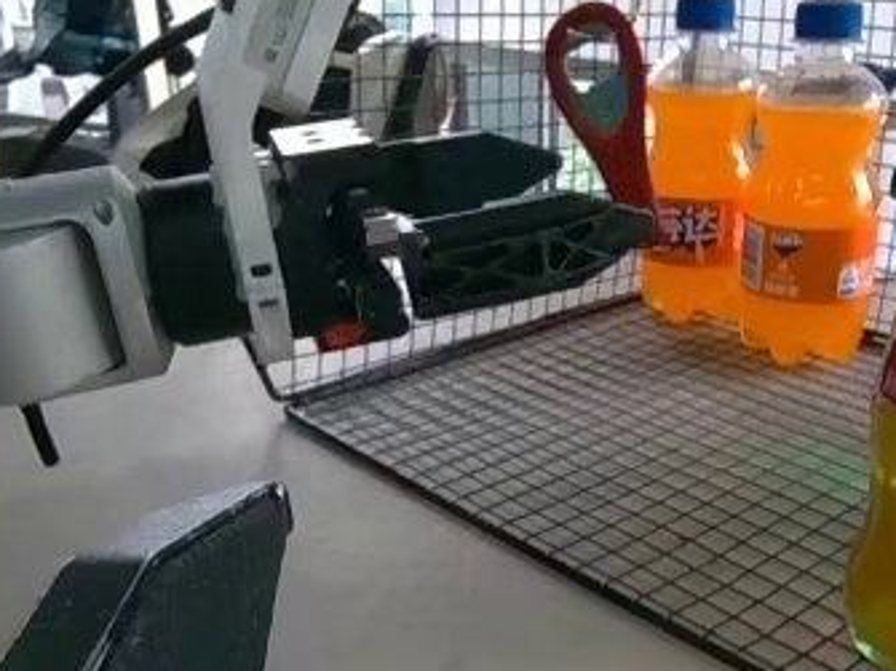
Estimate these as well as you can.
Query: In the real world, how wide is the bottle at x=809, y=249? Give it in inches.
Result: 2.1 inches
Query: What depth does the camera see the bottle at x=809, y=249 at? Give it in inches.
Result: 18.2 inches
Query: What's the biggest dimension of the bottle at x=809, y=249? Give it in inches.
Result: 6.2 inches
